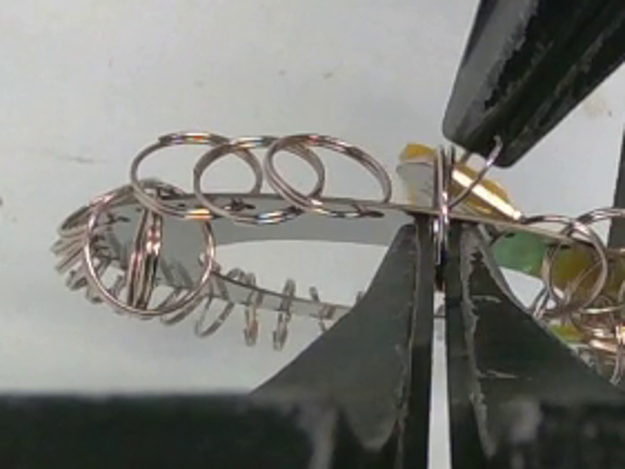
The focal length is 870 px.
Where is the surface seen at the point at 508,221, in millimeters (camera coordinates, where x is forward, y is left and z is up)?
(149, -34, 2)

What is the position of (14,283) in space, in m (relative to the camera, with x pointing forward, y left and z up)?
(0.364, 0.114, -0.018)

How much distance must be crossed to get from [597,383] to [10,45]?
36.5 centimetres

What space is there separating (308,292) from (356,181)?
0.169 feet

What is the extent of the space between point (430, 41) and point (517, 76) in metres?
0.272

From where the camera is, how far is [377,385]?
3.34 inches

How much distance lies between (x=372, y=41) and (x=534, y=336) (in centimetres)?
31.2

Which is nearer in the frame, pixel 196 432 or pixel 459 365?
pixel 196 432

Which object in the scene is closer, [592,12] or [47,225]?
[592,12]

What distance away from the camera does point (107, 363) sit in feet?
1.160

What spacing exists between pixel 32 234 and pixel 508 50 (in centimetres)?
28.2

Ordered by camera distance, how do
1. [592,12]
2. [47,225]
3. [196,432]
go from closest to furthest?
1. [196,432]
2. [592,12]
3. [47,225]

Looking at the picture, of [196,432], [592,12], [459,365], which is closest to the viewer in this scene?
[196,432]

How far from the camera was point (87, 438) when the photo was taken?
37 millimetres

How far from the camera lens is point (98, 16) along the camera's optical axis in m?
0.399

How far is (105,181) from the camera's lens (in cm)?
37.6

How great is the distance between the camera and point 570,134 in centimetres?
37.8

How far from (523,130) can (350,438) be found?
0.104 meters

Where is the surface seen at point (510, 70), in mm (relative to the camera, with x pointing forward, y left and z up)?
(129, -30, 25)

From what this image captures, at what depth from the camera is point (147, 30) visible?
0.397 m

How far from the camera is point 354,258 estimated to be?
363mm

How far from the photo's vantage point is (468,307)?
0.106 metres
